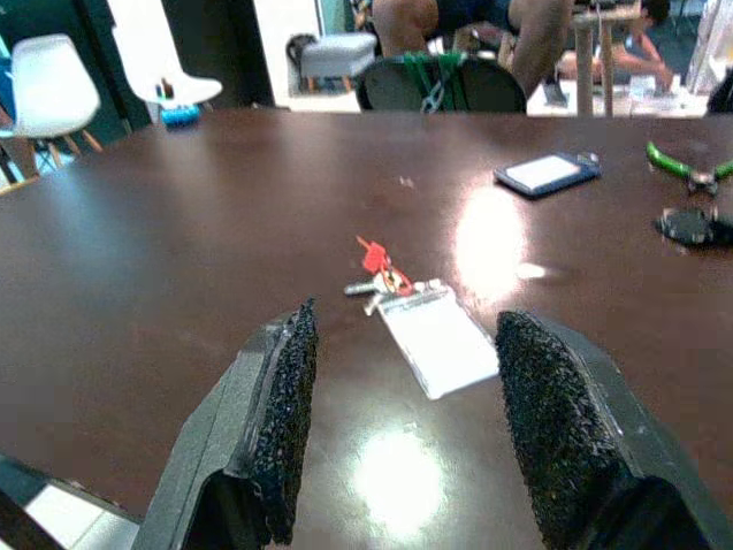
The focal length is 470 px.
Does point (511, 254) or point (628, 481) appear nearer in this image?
point (628, 481)

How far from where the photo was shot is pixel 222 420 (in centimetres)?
7.5

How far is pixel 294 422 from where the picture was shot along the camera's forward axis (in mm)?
87

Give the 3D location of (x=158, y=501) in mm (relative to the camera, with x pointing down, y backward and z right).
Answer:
(31, -65, -29)

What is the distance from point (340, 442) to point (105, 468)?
0.141 metres

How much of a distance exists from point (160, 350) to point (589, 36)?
1.447 meters

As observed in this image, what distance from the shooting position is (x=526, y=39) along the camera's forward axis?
1135 mm

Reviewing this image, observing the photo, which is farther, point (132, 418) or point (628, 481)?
point (132, 418)

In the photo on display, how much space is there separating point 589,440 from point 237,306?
35.2cm

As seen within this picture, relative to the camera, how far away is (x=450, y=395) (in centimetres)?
29.3

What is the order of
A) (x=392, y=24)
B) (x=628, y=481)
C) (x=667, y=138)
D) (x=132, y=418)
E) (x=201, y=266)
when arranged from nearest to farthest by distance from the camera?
1. (x=628, y=481)
2. (x=132, y=418)
3. (x=201, y=266)
4. (x=667, y=138)
5. (x=392, y=24)

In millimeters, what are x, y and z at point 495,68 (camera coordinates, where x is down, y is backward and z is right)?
(-426, -956, 266)

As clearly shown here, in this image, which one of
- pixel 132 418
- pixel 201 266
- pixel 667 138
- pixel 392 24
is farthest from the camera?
pixel 392 24

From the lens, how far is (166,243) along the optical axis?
50.4 cm

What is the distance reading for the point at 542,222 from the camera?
451 millimetres

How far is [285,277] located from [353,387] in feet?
0.489

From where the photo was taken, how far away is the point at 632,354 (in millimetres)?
303

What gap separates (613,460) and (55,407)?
0.364 meters

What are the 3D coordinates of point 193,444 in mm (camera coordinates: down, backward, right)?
(26, -72, -26)

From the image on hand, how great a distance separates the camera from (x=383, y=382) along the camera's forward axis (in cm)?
30.8

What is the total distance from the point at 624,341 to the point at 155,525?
32.3 centimetres

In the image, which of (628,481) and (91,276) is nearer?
(628,481)

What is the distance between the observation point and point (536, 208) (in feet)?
1.554
